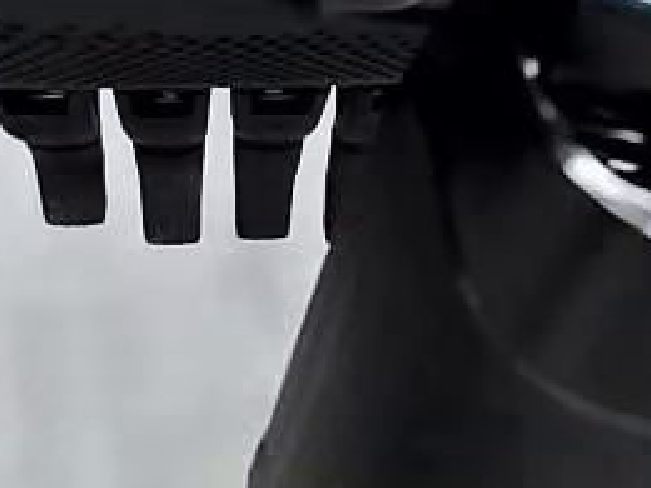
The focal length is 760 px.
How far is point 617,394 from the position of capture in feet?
0.241

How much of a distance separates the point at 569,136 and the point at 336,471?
1.88 inches

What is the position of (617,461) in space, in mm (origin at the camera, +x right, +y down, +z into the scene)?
(27, 20, 77)

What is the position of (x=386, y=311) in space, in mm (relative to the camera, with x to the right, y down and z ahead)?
(6, 7, 84)

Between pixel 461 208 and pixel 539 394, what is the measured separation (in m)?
0.019

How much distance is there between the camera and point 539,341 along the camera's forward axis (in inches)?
2.93

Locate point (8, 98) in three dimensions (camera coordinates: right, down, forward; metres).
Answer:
(-0.052, -0.024, 0.119)

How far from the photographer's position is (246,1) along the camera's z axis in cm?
6.7

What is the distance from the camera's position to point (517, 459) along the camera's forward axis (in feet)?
0.261

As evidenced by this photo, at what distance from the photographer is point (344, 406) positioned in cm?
9.2

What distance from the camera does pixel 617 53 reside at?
70 mm

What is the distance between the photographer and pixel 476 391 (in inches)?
3.10

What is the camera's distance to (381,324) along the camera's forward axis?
8.5 cm

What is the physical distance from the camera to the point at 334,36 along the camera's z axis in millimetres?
78
